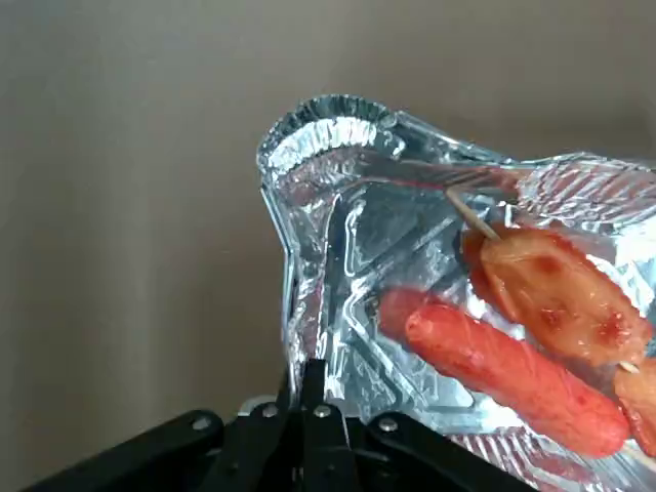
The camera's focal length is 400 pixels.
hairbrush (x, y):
hairbrush not found
aluminum foil pan visible:
yes
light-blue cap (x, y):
not found
point-to-point distance the spot at (x=433, y=140)–the spot at (x=528, y=441) (centimeters):
12
